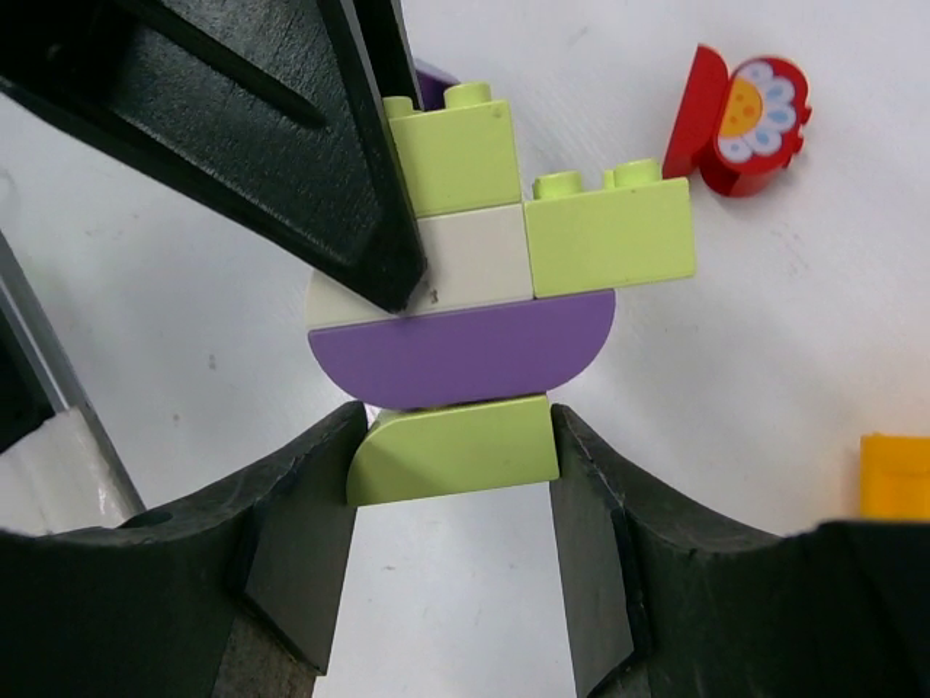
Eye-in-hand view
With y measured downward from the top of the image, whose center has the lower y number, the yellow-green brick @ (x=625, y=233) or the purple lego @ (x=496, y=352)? the yellow-green brick
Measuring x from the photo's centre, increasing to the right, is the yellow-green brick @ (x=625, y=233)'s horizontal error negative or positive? positive
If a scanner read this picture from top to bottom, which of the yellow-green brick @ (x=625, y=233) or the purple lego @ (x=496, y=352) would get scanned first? the yellow-green brick
